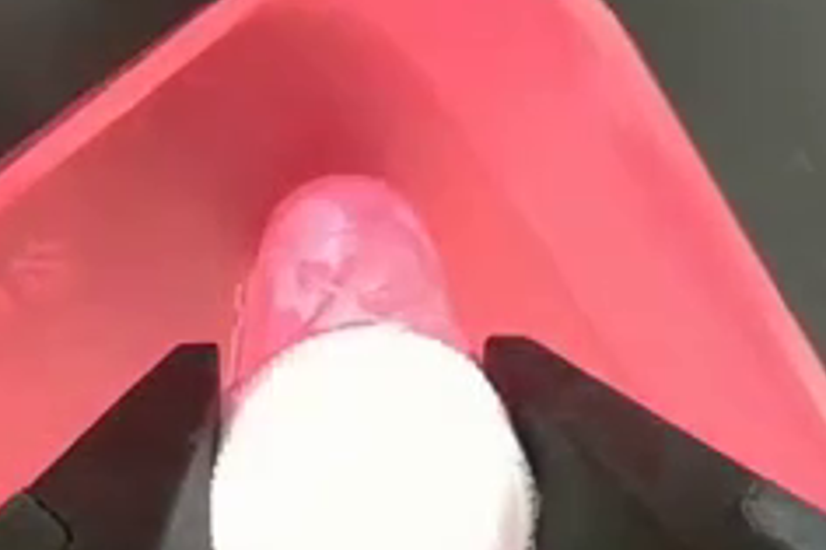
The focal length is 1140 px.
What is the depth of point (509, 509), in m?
0.081
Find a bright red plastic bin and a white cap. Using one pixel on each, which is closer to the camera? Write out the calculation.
Bright red plastic bin: pixel (407, 57), depth ≈ 14.0 cm
White cap: pixel (369, 478), depth ≈ 7.9 cm
Compare the depths: 7.9 < 14.0
Closer to the camera: white cap
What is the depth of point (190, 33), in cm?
14.1
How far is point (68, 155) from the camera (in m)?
0.145
